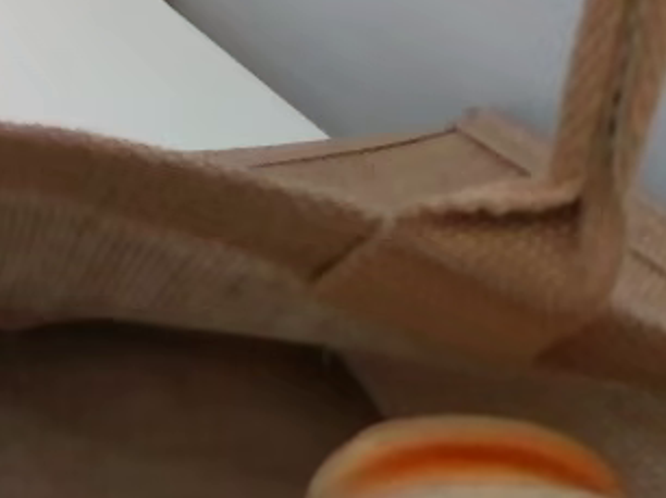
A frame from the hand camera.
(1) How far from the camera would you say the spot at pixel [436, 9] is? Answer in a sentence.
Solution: The estimated depth of the spot at pixel [436, 9] from the camera is 460 millimetres.
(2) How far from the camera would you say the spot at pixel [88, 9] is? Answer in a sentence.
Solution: The estimated depth of the spot at pixel [88, 9] from the camera is 519 millimetres.
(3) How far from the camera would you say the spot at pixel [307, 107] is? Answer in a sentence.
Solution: The estimated depth of the spot at pixel [307, 107] from the camera is 526 millimetres.
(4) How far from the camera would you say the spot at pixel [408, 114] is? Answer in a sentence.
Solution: The estimated depth of the spot at pixel [408, 114] from the camera is 486 millimetres.
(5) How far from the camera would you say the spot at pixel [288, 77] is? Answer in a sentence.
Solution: The estimated depth of the spot at pixel [288, 77] from the camera is 530 millimetres.
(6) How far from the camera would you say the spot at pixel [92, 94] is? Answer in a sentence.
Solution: The estimated depth of the spot at pixel [92, 94] from the camera is 476 millimetres.
